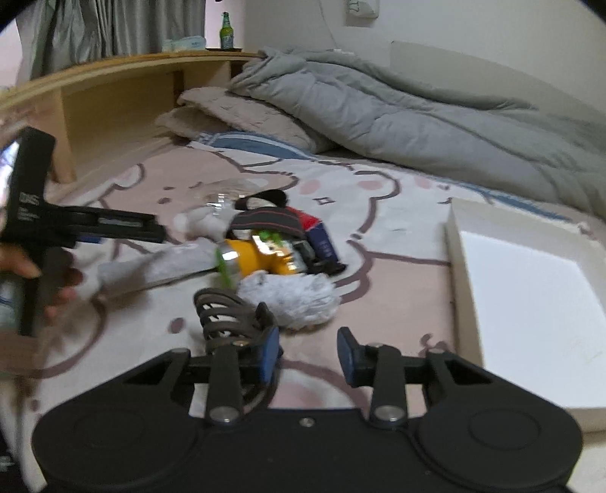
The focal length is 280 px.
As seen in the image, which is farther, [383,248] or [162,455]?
[383,248]

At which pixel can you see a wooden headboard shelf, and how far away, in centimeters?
[114, 91], 68.1 centimeters

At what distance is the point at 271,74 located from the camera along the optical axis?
2.030 ft

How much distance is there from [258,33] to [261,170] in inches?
42.53

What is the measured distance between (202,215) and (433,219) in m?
0.341

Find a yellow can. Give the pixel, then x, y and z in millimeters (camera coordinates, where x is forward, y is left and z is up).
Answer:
[260,258], at (253, 44, 5)

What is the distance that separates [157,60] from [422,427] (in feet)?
3.147

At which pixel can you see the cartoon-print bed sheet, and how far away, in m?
(397, 288), 0.280 m

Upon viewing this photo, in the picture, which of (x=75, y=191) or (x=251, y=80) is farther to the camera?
(x=251, y=80)

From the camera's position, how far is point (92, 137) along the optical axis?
0.675 metres

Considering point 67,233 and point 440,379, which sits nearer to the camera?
point 440,379

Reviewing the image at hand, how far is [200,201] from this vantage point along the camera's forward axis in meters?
0.451

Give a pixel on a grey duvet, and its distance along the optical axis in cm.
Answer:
[397,109], 69.9 cm

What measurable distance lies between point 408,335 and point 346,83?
79.3 centimetres

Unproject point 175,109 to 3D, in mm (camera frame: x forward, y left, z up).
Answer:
(741, 432, 498)

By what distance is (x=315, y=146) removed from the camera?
0.740m

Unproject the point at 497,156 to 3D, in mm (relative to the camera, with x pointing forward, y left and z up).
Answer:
(576, -490, 279)

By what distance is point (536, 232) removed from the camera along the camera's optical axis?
0.337 meters

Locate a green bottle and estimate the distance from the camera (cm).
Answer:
(226, 31), 97.5 cm

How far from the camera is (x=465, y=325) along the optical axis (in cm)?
20.3

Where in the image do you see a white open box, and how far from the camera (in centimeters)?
[530, 303], 25.4 centimeters

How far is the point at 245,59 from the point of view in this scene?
0.950 meters

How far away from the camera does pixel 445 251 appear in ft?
1.122
